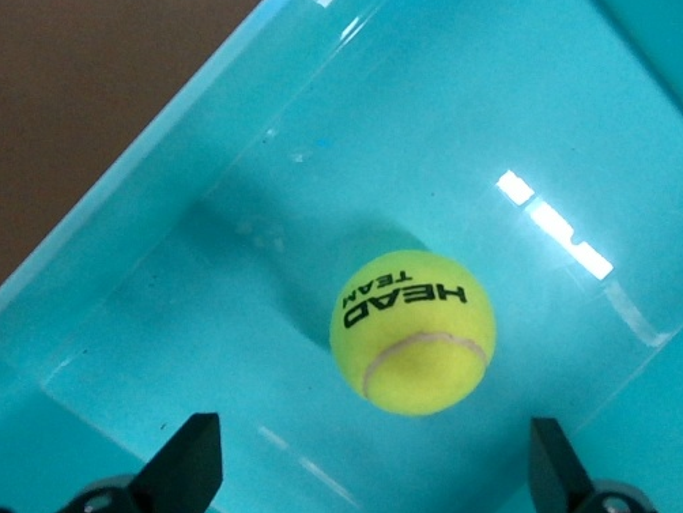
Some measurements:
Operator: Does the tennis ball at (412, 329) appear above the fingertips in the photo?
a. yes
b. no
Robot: a
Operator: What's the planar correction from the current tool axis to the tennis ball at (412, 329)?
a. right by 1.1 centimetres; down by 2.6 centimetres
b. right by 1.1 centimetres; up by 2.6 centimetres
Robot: b
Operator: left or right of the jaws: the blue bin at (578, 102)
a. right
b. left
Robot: a
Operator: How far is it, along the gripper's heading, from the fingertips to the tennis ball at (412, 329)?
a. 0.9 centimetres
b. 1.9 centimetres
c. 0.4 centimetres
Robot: b
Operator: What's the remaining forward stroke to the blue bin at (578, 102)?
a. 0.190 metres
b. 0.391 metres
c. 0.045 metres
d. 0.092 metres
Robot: d
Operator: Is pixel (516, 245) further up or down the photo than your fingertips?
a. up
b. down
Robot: a
